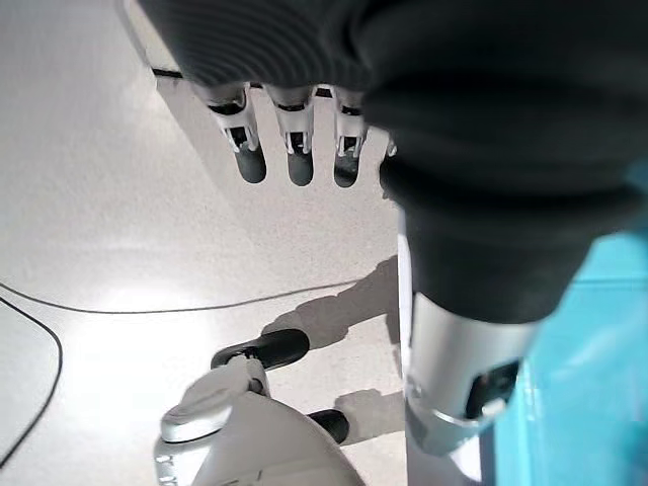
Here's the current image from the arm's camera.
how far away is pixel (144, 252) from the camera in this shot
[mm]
It's roughly 630 mm from the lens.
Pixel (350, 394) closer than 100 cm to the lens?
yes
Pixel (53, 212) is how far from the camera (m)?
That's 0.622 m.
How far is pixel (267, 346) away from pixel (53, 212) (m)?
Around 0.504 m.
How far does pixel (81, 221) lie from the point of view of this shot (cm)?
That's 62.5 cm.
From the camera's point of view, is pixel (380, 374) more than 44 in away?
no
